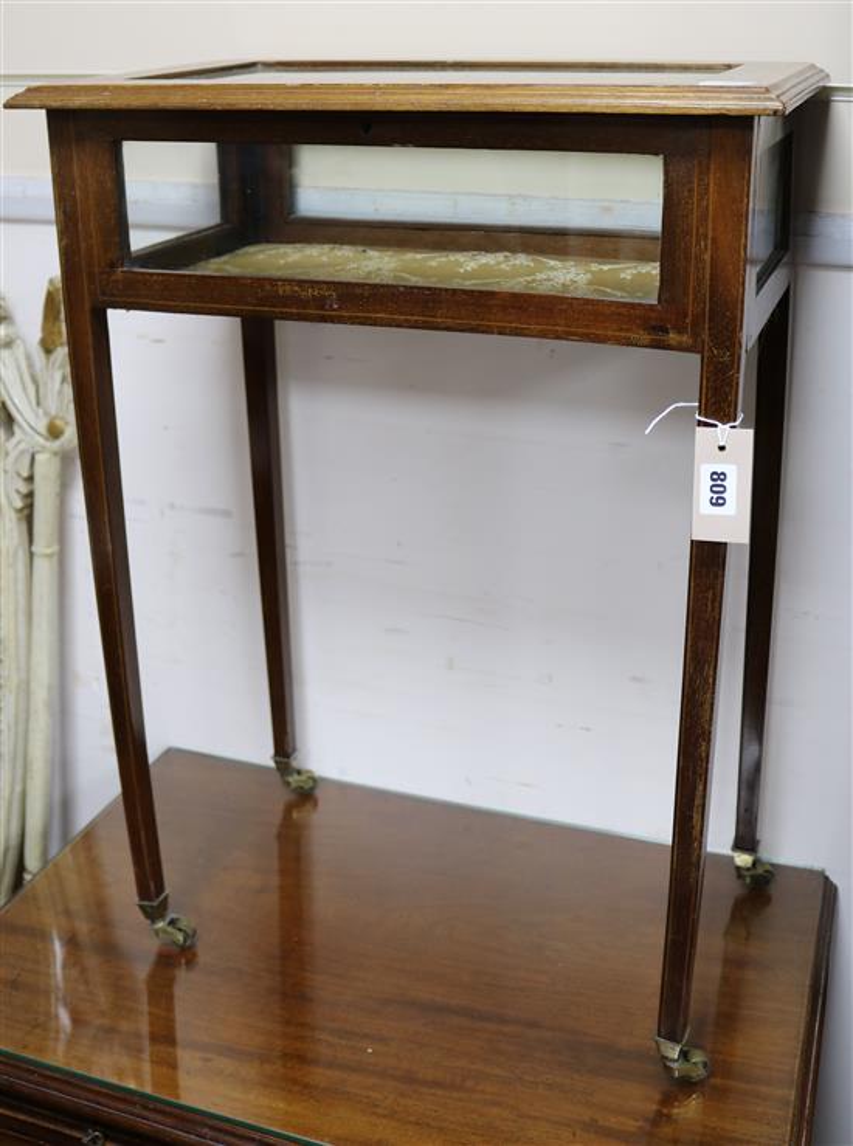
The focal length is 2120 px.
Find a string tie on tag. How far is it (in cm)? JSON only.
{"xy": [701, 419], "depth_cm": 158.2}
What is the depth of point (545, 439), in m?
2.061
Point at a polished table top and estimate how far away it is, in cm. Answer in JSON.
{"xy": [442, 90], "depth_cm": 157.7}
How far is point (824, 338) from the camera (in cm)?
192.1
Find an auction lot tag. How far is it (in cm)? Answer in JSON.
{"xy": [721, 486], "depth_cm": 160.6}
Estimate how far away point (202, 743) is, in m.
2.394
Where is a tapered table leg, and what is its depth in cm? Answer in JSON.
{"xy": [104, 500], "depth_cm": 183.6}
